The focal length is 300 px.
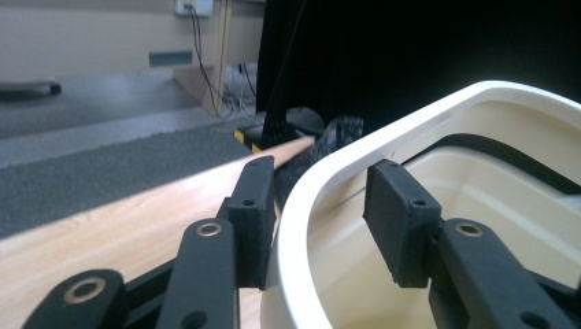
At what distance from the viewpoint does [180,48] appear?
4.757ft

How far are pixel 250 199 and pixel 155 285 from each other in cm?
2.8

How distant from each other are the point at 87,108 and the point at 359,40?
1472 millimetres

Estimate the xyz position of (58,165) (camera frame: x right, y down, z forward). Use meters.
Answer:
(-0.993, 0.003, 1.256)

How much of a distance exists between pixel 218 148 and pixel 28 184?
31.25 inches

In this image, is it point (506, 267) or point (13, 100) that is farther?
point (13, 100)

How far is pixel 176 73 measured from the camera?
6.626 ft

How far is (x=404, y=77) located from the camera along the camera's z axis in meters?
1.308

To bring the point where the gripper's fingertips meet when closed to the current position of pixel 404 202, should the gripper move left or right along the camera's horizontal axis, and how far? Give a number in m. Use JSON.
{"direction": "right", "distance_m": 0.019}

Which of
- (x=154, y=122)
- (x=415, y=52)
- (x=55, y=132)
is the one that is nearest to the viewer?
(x=415, y=52)

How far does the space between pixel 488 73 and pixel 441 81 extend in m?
0.166

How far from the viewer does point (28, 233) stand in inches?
15.14

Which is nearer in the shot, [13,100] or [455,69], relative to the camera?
[455,69]

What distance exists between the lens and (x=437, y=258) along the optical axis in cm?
6.9

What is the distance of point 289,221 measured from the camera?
0.241 feet

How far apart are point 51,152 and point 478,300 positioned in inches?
65.36

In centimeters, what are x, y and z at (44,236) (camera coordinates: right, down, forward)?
(-32.4, 9.5, 38.8)

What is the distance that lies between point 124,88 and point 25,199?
3.137 feet

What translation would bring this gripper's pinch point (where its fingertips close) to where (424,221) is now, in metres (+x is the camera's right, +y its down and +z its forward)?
(0.023, 0.006, -0.042)

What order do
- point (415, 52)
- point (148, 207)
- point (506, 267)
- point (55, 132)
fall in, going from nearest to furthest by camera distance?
point (506, 267) < point (148, 207) < point (415, 52) < point (55, 132)

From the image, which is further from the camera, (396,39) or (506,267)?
(396,39)

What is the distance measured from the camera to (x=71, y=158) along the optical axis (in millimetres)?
1299

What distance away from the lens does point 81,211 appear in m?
1.111

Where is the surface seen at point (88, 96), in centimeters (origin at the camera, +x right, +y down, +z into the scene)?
(-115.8, -38.7, 168.3)

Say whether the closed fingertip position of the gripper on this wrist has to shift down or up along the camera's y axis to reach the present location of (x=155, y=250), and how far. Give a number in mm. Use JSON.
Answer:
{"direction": "down", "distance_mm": 111}

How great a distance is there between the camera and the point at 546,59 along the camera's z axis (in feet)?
3.070

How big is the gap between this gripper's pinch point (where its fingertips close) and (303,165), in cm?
44.0
